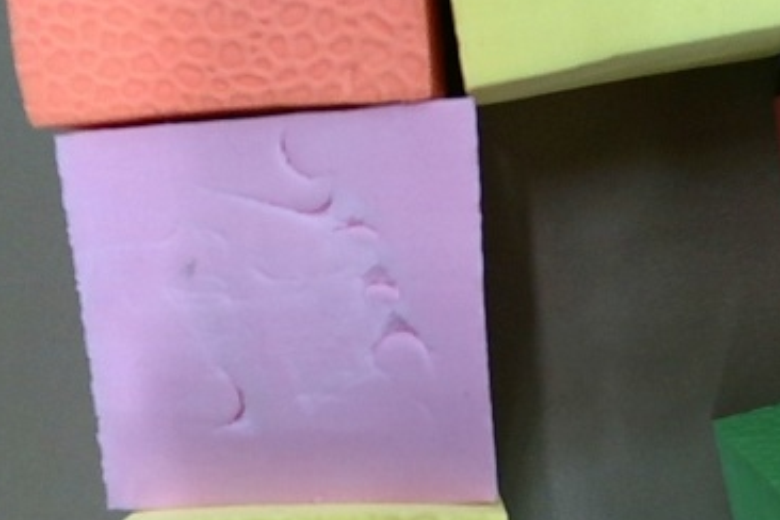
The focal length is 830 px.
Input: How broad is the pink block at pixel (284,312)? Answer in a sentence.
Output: The span of the pink block at pixel (284,312) from edge to edge is 6.0 centimetres.
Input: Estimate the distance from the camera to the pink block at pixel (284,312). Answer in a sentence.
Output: In this image, the depth of the pink block at pixel (284,312) is roughly 12.3 centimetres.
